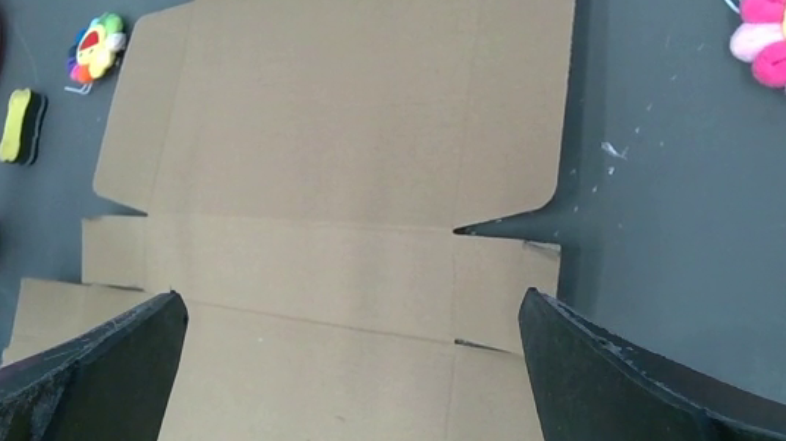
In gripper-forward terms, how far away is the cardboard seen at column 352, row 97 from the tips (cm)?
The along-axis distance from the fingertips to the cardboard seen at column 352, row 97 works out to 22cm.
